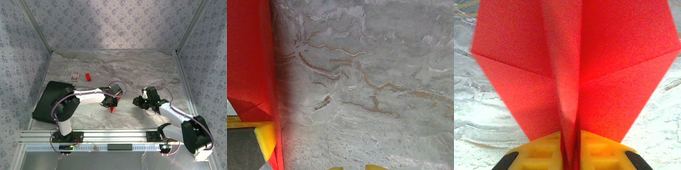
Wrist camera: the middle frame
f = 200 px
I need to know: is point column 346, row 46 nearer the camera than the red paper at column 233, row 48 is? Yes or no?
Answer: yes
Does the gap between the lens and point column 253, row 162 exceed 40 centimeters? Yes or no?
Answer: no
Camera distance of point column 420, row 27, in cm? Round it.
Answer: approximately 10 centimeters
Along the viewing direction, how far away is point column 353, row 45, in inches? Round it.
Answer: approximately 5 inches
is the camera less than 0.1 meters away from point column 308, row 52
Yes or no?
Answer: no
